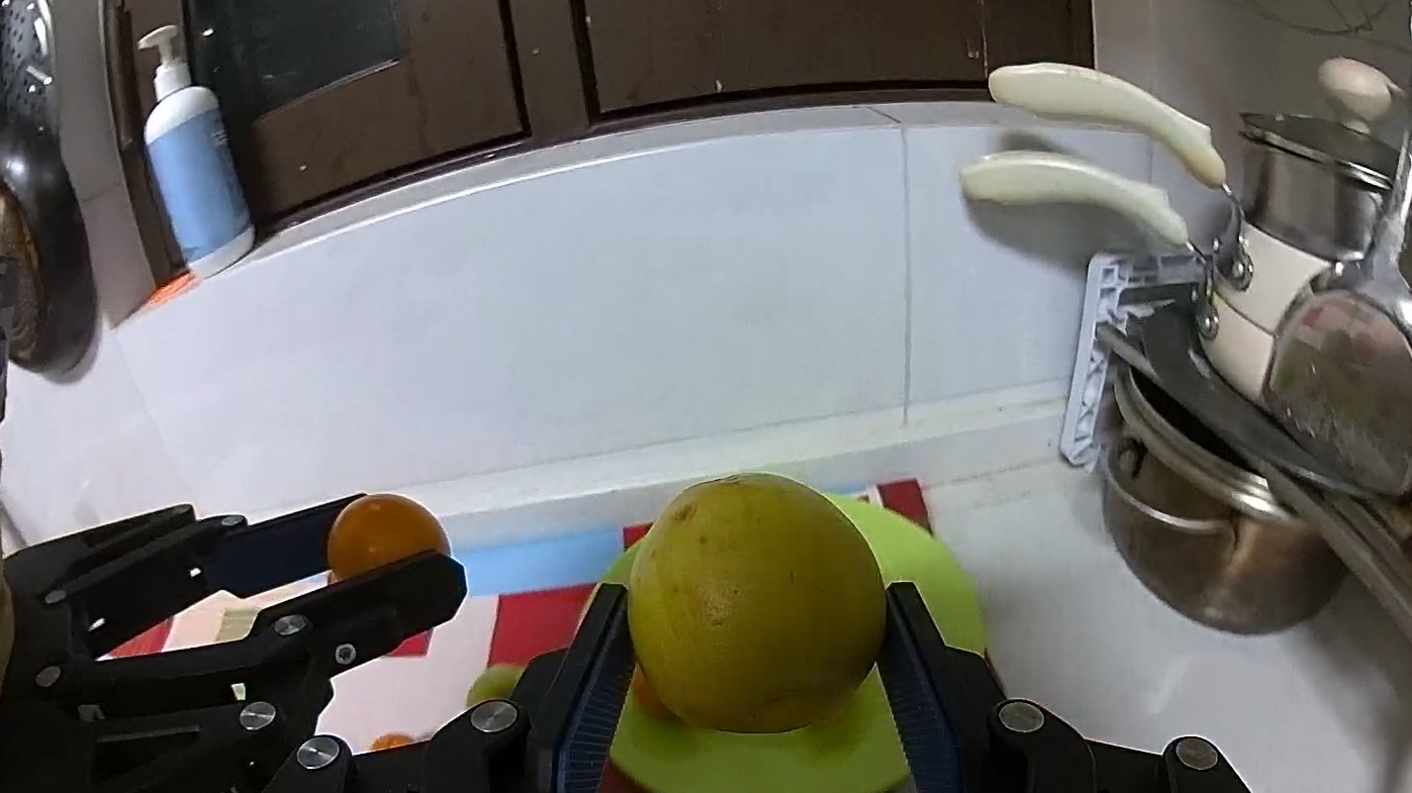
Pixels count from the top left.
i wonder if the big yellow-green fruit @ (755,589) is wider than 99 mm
Nope
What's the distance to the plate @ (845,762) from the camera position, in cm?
25.6 cm, roughly.
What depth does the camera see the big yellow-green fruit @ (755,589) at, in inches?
That's 3.6 in.
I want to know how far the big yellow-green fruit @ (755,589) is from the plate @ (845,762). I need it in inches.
~8.4 in
